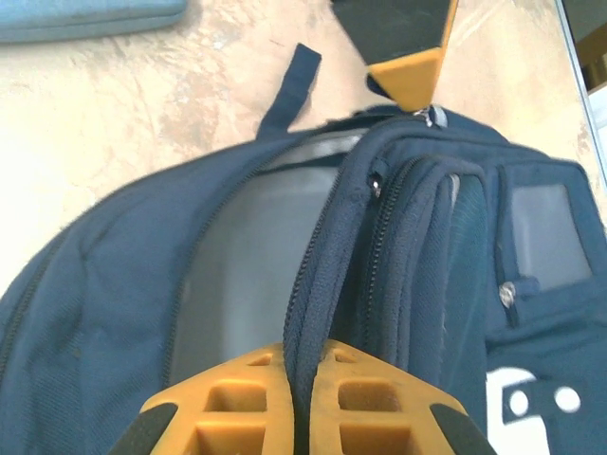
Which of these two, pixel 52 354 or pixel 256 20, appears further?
pixel 256 20

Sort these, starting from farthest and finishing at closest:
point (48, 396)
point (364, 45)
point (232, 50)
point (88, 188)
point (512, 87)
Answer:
point (512, 87), point (232, 50), point (88, 188), point (364, 45), point (48, 396)

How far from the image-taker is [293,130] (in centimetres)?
32.0

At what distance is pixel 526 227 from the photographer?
0.273 meters

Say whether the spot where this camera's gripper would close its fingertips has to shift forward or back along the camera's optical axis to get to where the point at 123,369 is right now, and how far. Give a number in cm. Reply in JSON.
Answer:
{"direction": "forward", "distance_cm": 3.4}

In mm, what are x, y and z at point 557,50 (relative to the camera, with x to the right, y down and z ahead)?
(365, -249, 529)

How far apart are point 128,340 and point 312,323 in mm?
84

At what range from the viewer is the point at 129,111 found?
0.269 m

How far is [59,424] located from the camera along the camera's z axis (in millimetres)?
121

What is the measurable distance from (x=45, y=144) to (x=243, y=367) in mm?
240

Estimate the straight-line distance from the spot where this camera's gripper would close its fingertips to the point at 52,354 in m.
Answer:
0.090

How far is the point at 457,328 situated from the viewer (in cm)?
19.7

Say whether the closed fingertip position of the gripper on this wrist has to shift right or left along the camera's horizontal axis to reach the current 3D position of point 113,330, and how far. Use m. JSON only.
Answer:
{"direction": "left", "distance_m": 0.066}

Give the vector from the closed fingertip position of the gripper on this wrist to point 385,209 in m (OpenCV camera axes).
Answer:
(0.025, -0.039, 0.020)

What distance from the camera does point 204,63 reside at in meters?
0.304

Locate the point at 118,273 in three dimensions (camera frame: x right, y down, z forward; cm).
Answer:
(-6.5, 1.7, 13.1)

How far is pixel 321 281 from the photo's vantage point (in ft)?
0.263

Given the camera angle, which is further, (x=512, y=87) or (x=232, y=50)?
(x=512, y=87)

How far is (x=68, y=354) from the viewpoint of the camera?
126 millimetres

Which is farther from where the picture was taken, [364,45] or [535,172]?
[535,172]

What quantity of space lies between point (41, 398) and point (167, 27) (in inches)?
11.12

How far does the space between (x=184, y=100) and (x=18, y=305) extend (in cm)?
19.9

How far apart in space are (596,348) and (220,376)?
31.0 centimetres

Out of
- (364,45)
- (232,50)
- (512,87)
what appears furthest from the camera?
(512,87)

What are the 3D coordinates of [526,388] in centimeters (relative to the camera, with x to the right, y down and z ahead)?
(15.2, 11.0, 24.9)

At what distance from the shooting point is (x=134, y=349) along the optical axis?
0.130 metres

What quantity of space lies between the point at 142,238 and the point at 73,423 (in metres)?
0.064
